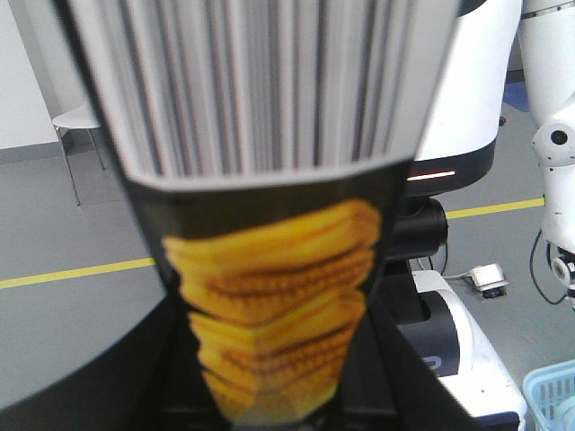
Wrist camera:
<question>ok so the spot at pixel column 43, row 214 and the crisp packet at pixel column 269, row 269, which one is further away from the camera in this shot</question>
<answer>the spot at pixel column 43, row 214</answer>
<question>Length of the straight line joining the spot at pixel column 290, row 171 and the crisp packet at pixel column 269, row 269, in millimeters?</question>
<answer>15 millimeters</answer>
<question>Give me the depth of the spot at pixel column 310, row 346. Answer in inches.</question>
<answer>3 inches</answer>
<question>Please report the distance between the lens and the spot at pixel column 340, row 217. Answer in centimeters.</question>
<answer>6 centimeters</answer>
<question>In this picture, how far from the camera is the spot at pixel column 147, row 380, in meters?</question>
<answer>0.07 meters</answer>
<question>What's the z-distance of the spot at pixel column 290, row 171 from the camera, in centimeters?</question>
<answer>6 centimeters</answer>
